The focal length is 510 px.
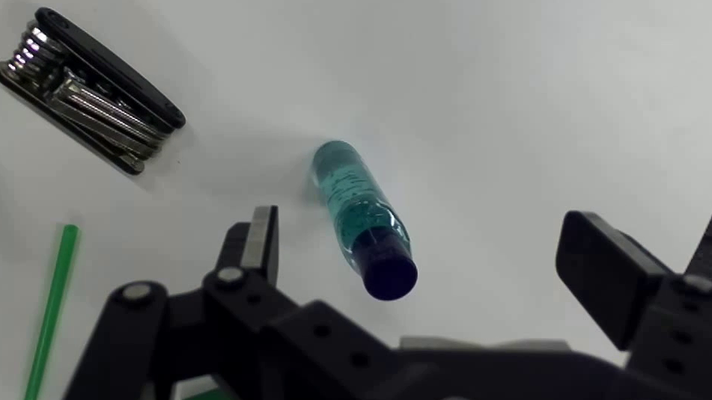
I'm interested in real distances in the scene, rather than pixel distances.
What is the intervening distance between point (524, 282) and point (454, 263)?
5.8cm

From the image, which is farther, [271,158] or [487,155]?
[487,155]

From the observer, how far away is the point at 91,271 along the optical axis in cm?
31.8

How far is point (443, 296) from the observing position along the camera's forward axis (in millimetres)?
380

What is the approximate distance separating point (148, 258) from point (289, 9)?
179 mm

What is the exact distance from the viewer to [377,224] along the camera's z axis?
0.779ft

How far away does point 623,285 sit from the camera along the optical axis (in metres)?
0.137

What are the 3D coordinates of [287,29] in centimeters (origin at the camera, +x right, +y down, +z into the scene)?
(-3.8, -9.4, 27.6)

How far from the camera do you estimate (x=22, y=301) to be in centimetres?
31.7

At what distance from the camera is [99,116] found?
0.246 meters

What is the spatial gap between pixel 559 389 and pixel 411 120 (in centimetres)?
24.1

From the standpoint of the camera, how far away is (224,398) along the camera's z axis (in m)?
0.373

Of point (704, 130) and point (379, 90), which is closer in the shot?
point (379, 90)

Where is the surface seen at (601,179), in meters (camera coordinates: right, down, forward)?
(0.164, -0.014, 0.362)

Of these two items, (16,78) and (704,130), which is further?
(704,130)

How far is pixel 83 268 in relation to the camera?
0.316m

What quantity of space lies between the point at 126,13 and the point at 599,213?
32.9cm
